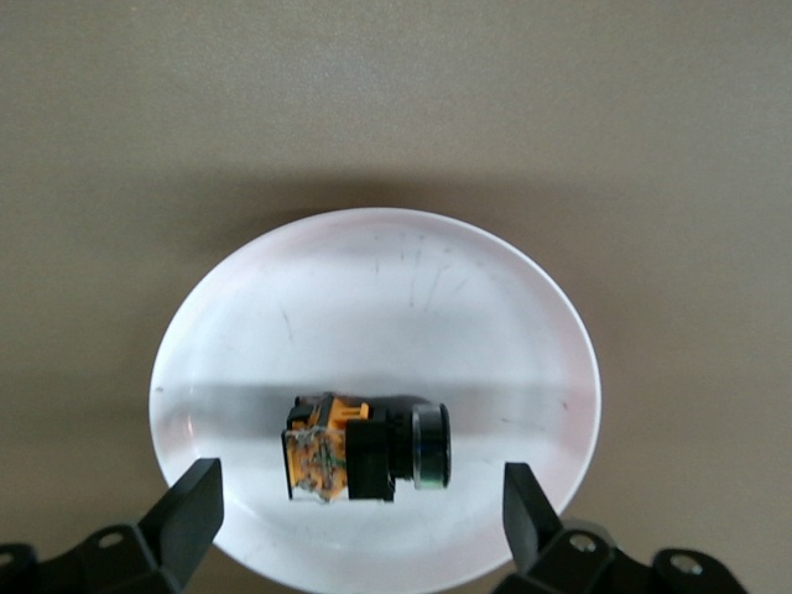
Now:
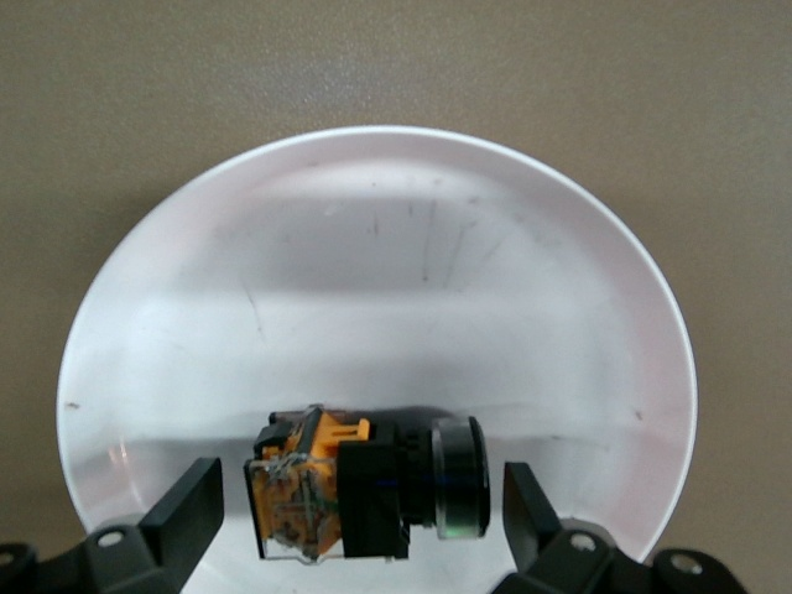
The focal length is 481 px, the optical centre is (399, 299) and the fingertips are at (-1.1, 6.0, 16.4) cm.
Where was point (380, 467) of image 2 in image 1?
[375, 438]
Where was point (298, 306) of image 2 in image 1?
[319, 321]
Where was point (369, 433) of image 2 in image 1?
[368, 414]
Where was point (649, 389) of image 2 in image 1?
[571, 388]
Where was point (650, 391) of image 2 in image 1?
[572, 390]
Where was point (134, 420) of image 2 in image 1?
[197, 399]
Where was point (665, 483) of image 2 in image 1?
[580, 453]
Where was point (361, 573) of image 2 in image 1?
[361, 511]
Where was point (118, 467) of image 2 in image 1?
[185, 433]
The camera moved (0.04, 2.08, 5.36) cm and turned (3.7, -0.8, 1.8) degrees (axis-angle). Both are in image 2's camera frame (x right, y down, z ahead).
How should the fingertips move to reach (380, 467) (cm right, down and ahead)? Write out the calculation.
In image 1: (375, 438)
Lens distortion: small
Corrected for the turn = (375, 438) rotated by (-3.7, 0.8, -1.8) degrees = (386, 473)
Shift in x = 386 - 380 = 6 px, too small to triangulate
Depth ≈ 13.3 cm
Right of the camera = (x - centre x) × depth / focal length = (380 - 399) × 13.3 / 481 = -0.5 cm
Down from the camera = (y - centre y) × depth / focal length = (467 - 299) × 13.3 / 481 = 4.6 cm
Offset = (right, down, depth) - fingertips = (-0.5, 4.6, 13.3) - (-1.1, 6.0, 16.4) = (0.6, -1.4, -3.1) cm
Between the fingers? maybe
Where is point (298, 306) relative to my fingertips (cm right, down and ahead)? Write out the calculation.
In image 1: (319, 321)
Lens distortion: small
Corrected for the turn = (319, 321) rotated by (-3.7, 0.8, -1.8) degrees = (327, 355)
Shift in y = 355 - 306 = 49 px
Pixels from centre = 355 - 299 = 56 px
Depth = (focal length × move down - pixels from centre × move ahead) / shift = (481 × 2.08 - 56 × 5.36) / 49 = (1000.48 - 300.16) / 49 = 700.32 / 49 = 14.3 cm
Right of the camera = (x - centre x) × depth / focal length = (298 - 399) × 14.3 / 481 = -3.0 cm
Down from the camera = (y - centre y) × depth / focal length = (306 - 299) × 14.3 / 481 = 0.2 cm
Offset = (right, down, depth) - fingertips = (-3.0, 0.2, 14.3) - (-1.1, 6.0, 16.4) = (-1.9, -5.8, -2.1) cm
Between the fingers? no
